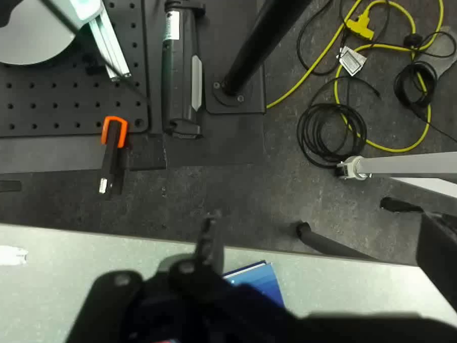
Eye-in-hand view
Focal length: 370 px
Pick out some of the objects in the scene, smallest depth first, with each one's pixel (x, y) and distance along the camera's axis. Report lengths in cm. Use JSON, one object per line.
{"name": "black metal pole", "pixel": [275, 18], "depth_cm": 30.7}
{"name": "black orange clamp", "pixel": [113, 134], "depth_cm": 47.9}
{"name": "coiled black cable", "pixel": [310, 125], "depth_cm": 137.7}
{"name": "coiled black cable", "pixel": [429, 75], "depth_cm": 144.2}

